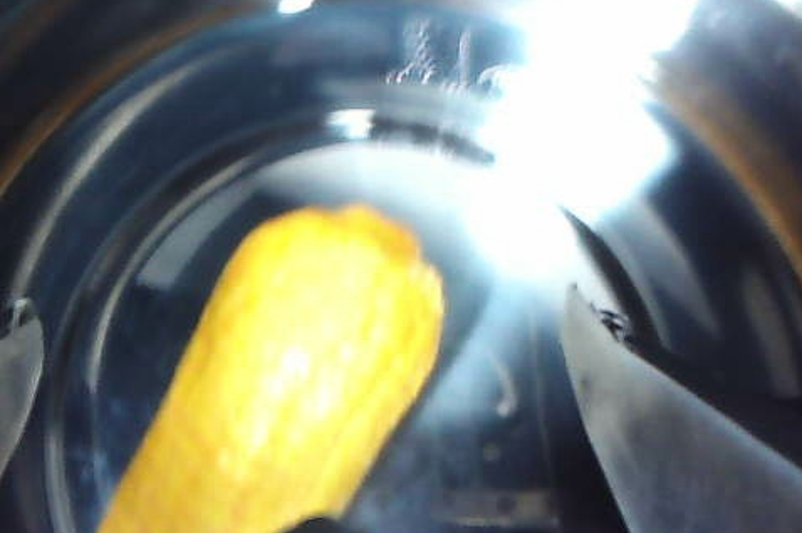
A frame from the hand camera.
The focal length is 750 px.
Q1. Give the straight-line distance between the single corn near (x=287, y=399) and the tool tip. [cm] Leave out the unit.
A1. 1.6

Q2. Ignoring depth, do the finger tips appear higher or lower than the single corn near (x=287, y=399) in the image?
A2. higher

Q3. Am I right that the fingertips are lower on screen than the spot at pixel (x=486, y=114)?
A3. yes

